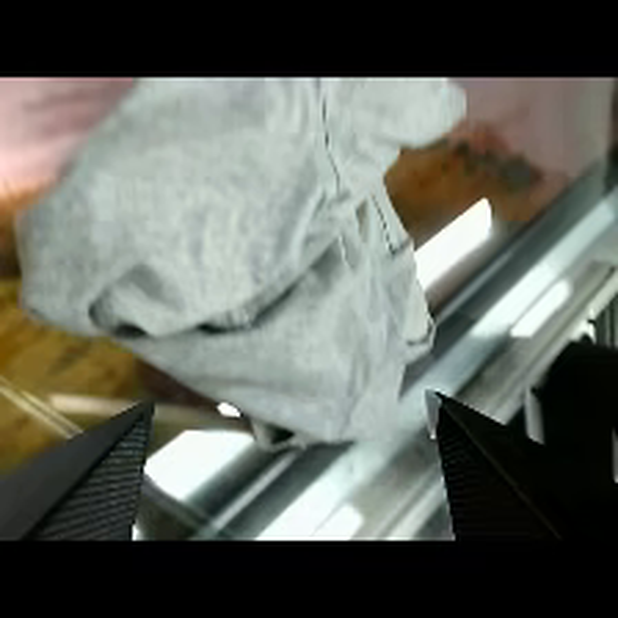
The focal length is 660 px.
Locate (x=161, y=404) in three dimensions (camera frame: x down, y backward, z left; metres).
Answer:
(0.046, -0.360, 0.069)

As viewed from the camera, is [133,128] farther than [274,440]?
No

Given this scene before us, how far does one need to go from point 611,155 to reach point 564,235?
12.7 cm

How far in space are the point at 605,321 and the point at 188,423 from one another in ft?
2.395

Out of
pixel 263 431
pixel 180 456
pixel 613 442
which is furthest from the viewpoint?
pixel 613 442

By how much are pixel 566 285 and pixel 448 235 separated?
225 mm

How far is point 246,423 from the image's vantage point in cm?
41.8

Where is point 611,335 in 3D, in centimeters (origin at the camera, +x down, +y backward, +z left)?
(1.9, -79.0, -38.5)

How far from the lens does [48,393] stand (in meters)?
0.310

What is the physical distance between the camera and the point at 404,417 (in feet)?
1.704

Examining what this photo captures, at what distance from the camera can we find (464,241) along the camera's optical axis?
55.4 centimetres

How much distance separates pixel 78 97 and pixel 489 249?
400 millimetres

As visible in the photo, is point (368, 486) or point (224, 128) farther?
point (368, 486)

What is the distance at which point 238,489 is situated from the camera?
4.53 inches

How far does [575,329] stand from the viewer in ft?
2.235

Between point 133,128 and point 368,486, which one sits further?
point 368,486

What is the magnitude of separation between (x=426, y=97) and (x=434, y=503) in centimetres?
32.3

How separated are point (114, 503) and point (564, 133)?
24.89 inches

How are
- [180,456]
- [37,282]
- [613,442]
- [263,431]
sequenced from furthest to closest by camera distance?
[613,442] > [263,431] > [37,282] > [180,456]

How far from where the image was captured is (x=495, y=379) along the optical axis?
61.7 cm

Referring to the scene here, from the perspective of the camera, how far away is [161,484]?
0.128 meters

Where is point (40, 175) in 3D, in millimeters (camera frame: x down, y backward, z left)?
(-62, -285, 107)

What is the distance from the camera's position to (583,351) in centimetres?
65.1
